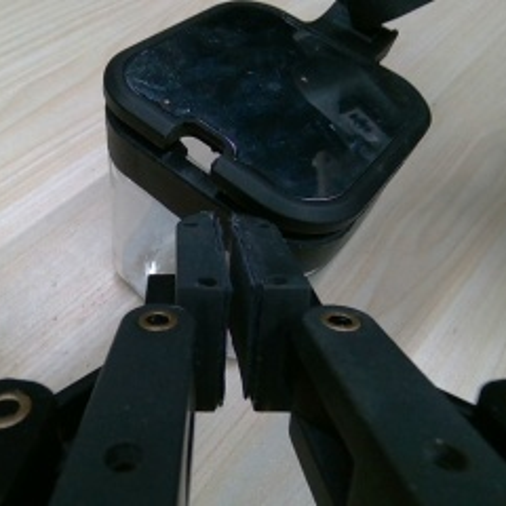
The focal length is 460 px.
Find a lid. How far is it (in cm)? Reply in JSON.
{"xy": [258, 81], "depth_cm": 12.2}
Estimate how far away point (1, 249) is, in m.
0.187
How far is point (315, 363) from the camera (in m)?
0.067
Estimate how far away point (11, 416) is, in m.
0.060
